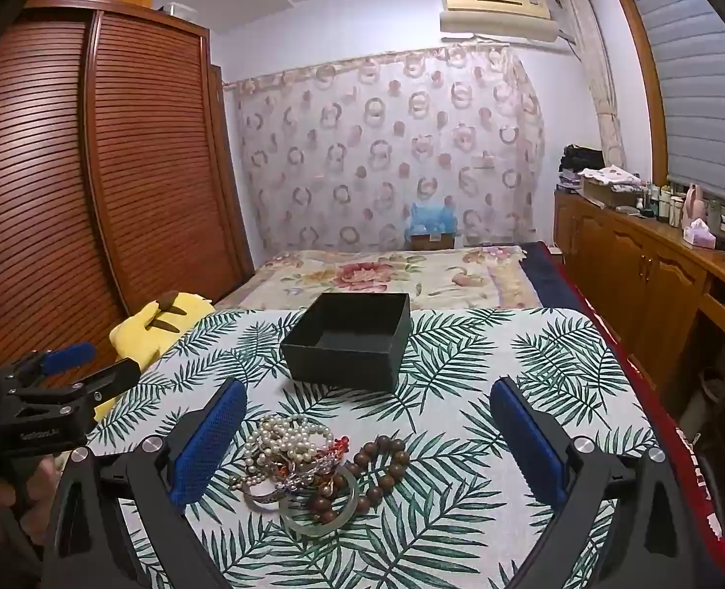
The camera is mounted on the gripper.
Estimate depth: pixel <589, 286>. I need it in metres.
1.475 m
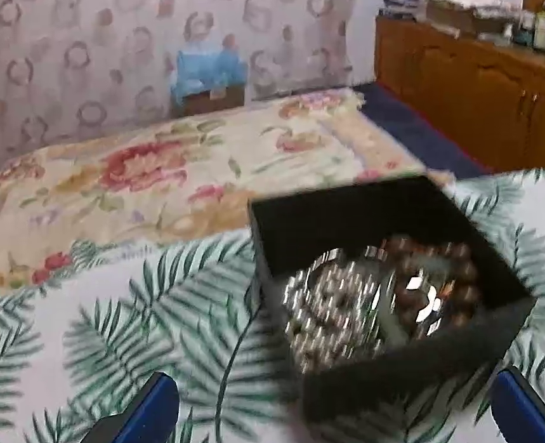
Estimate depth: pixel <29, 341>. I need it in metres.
0.238 m
